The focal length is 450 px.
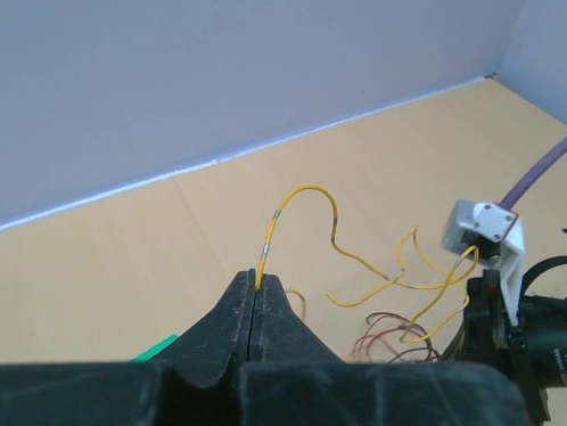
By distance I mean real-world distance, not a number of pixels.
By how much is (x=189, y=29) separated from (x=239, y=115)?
0.469 feet

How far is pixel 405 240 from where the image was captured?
545mm

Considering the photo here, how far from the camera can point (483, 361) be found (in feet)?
0.985

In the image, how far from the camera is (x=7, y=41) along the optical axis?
0.432 metres

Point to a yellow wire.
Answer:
(303, 188)

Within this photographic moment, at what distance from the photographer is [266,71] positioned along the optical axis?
59.7 cm

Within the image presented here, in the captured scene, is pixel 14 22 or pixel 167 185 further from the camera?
pixel 167 185

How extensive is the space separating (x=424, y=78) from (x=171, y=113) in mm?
427

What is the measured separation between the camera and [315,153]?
660 millimetres

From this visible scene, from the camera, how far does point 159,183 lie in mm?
610

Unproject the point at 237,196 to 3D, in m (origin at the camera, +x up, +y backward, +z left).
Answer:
(0.022, -0.594, 0.061)

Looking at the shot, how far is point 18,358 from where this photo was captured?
0.429m

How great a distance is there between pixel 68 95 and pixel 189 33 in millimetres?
152

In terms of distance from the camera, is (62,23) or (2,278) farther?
(2,278)

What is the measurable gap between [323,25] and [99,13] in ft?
0.912

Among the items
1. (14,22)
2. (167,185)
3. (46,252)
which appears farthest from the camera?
(167,185)

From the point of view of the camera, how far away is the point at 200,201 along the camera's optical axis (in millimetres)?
587

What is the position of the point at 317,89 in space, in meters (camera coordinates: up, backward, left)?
(0.180, -0.658, -0.049)
